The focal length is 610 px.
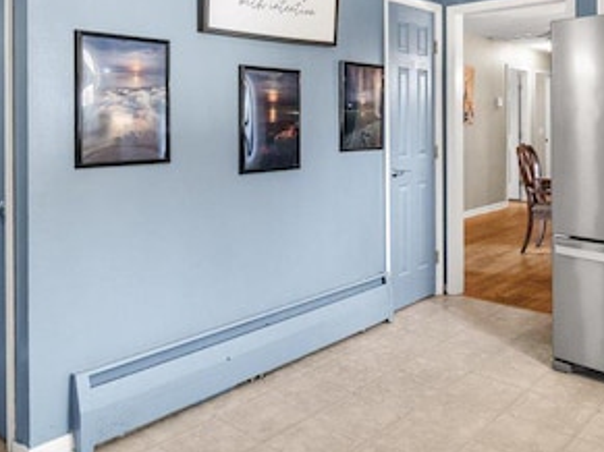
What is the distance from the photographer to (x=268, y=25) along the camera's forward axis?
3.06 meters

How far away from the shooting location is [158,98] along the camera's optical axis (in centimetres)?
260

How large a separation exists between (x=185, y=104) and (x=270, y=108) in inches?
21.7

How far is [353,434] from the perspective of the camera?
267 centimetres

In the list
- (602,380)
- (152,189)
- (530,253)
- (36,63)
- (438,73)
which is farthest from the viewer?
(530,253)

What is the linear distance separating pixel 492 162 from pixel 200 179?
6.56 meters

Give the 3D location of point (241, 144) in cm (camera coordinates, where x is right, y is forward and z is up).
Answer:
(-30, 302, 42)

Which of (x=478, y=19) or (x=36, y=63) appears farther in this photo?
(x=478, y=19)

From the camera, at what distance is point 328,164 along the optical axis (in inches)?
141

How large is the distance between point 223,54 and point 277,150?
1.95 feet

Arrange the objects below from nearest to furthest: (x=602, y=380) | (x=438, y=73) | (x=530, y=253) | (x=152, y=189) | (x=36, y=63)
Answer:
1. (x=36, y=63)
2. (x=152, y=189)
3. (x=602, y=380)
4. (x=438, y=73)
5. (x=530, y=253)

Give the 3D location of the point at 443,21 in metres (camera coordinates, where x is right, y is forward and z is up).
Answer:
(1.05, 4.46, 1.53)

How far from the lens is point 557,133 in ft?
10.3

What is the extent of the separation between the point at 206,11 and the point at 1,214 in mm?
1247

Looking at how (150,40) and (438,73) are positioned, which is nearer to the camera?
(150,40)

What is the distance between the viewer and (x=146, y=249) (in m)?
2.66

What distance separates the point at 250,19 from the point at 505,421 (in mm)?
2178

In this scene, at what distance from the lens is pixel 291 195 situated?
336 centimetres

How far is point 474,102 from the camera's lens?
7847 millimetres

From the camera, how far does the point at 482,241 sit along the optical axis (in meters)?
6.62

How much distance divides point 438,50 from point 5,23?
3.12 meters

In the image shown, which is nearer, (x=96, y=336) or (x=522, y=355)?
(x=96, y=336)

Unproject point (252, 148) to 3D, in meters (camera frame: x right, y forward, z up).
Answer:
(-0.26, 3.07, 0.40)
